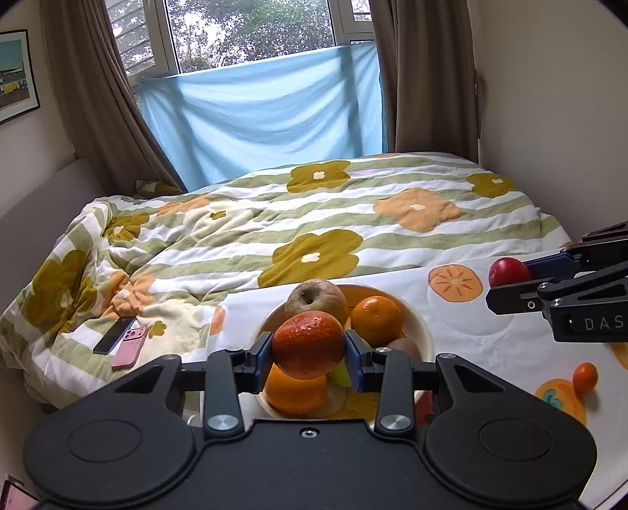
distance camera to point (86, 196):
114.5 centimetres
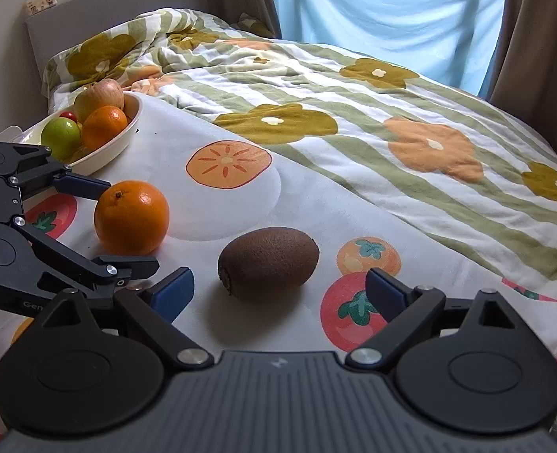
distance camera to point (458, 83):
109.5 centimetres
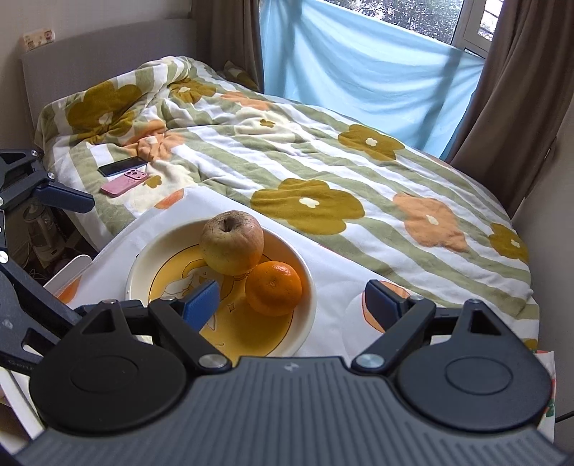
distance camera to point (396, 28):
105.3 centimetres
